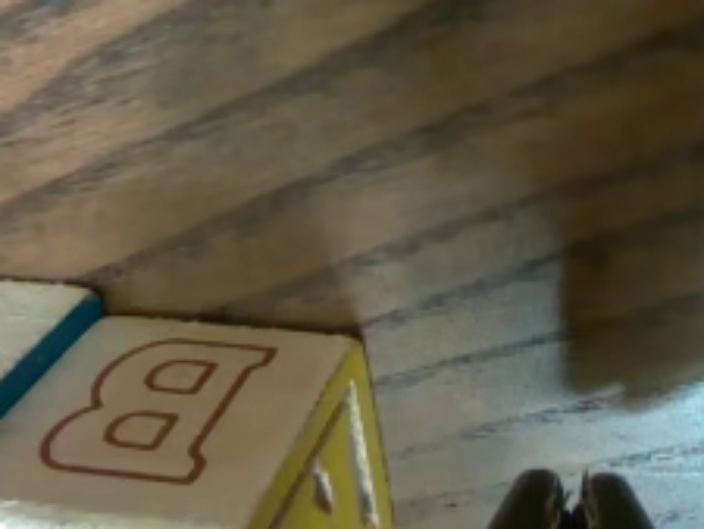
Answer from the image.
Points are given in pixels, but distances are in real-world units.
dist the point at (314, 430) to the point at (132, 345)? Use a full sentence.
The direct distance between the point at (314, 430) and the point at (132, 345) works out to 2.4 cm.

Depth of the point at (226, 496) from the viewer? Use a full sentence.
The estimated depth of the point at (226, 496) from the camera is 9.4 cm.

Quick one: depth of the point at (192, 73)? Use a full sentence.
The point at (192, 73) lies at roughly 10.2 cm from the camera.

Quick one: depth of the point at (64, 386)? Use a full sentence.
The camera is separated from the point at (64, 386) by 11.1 cm.

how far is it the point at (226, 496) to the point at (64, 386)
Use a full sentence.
The estimated distance from the point at (64, 386) to the point at (226, 496) is 2.5 cm.

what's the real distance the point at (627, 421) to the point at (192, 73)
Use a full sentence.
The distance from the point at (627, 421) to the point at (192, 73) is 5.7 cm.

